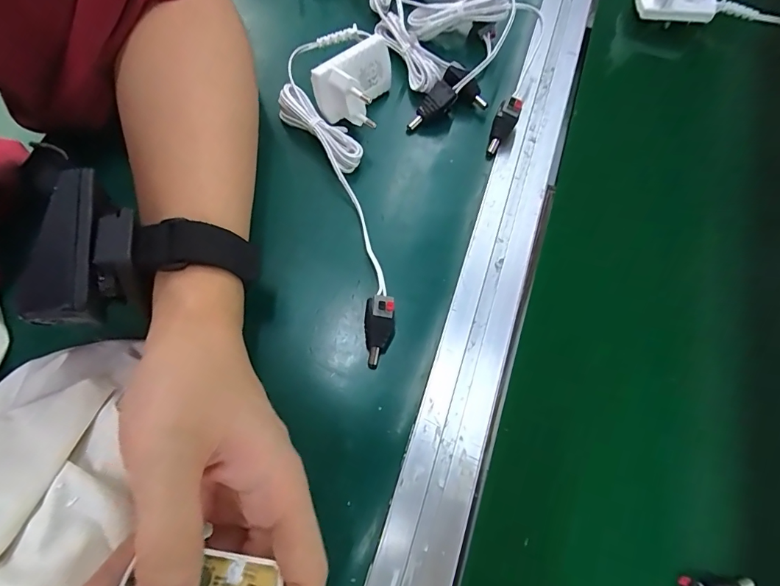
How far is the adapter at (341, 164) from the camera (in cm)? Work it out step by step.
Edge pixels: (340, 30), (375, 369)
Physical span ≈ 21.5 cm
Apparent span = √((375 - 340)² + (369 - 30)²) = 341 px
Focal length ≈ 420 px
Depth = focal length × physical span / apparent span = 420 × 21.5 / 341 = 26.5 cm
